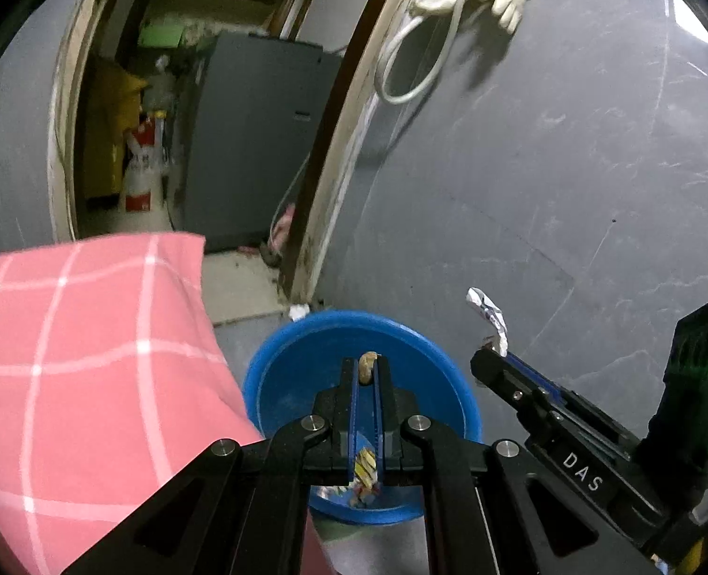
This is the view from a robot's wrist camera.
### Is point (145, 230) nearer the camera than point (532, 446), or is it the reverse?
Point (532, 446) is closest.

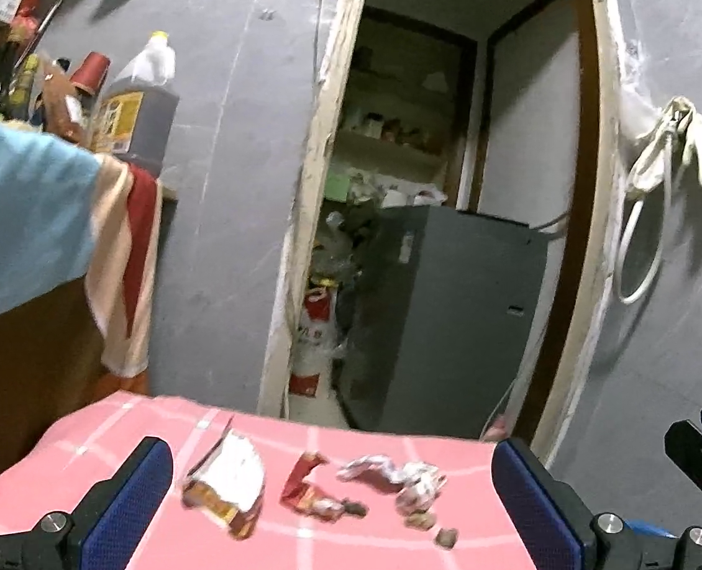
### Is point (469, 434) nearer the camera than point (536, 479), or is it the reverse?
Point (536, 479) is closest.

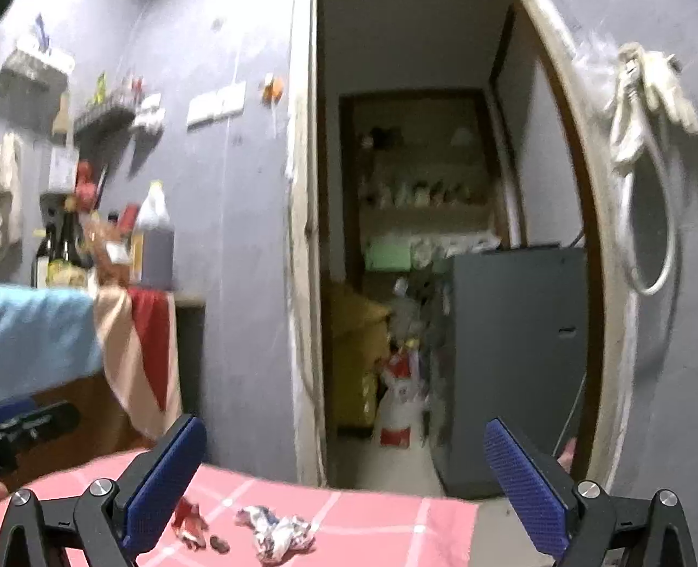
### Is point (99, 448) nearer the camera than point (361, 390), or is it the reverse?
Point (99, 448) is closest.

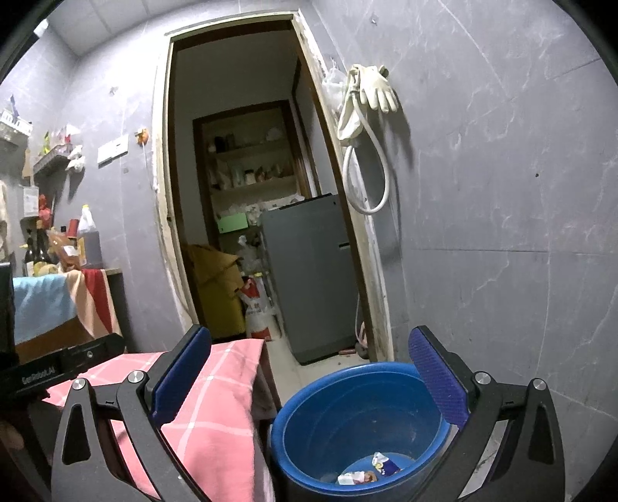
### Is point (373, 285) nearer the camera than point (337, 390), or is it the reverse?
Point (337, 390) is closest.

